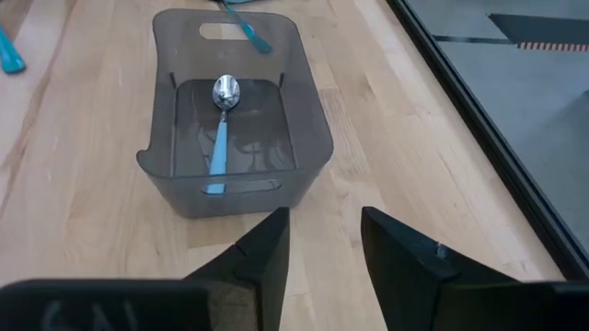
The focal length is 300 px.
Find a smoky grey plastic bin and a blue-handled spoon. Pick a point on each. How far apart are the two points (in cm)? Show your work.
Smoky grey plastic bin: at (281, 142), depth: about 32.0 cm
Blue-handled spoon: at (225, 88), depth: about 32.7 cm
Gap in the image plane: about 8.6 cm
Depth gap = 32.7 - 32.0 = 0.7 cm
Total distance = sqrt(gap in the image plane^2 + depth gap^2) = sqrt(8.6^2 + 0.7^2) = 8.6 cm
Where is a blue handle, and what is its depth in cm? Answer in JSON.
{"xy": [13, 63], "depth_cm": 31.1}
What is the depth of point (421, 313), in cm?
6.6
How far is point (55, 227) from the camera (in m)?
0.237
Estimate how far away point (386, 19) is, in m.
0.499
